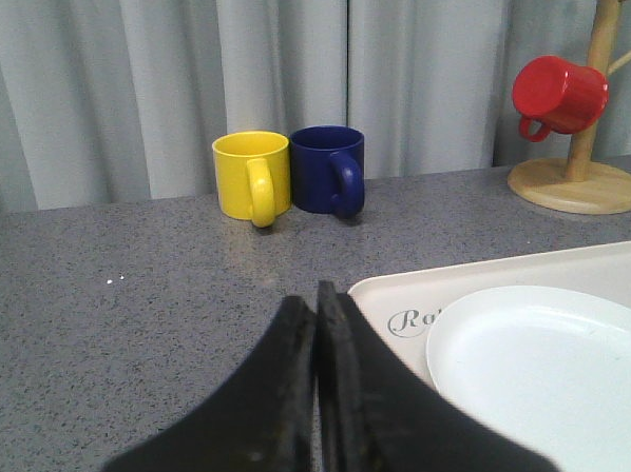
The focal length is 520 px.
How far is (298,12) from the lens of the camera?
0.596 metres

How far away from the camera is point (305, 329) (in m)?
0.104

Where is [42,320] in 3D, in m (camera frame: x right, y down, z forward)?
(-0.233, 0.072, 0.449)

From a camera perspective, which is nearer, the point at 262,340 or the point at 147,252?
the point at 262,340

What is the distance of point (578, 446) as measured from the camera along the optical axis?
12.59 inches

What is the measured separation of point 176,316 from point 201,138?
285 mm

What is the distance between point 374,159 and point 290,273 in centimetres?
25.3

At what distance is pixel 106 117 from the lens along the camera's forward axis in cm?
64.0

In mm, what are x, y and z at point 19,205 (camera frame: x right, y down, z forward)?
(-383, -39, 674)

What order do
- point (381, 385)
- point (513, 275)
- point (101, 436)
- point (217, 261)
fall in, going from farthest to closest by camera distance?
point (217, 261)
point (513, 275)
point (101, 436)
point (381, 385)

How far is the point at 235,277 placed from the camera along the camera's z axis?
495mm

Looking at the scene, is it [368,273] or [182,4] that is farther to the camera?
[182,4]

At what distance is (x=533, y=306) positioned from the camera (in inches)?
16.63

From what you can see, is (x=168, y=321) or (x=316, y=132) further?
(x=316, y=132)

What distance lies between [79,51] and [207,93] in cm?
14.9

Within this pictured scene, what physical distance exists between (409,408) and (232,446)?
25 mm

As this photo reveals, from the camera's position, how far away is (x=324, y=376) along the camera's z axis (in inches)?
4.26

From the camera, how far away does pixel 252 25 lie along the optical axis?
1.901 feet

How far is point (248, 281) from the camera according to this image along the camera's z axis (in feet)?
1.606

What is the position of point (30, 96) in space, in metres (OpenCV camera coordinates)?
(-0.320, -0.157, 0.577)

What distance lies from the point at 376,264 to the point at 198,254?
183mm

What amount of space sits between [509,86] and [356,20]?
0.232 meters

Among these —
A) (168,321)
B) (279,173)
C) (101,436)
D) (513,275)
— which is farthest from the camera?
(279,173)
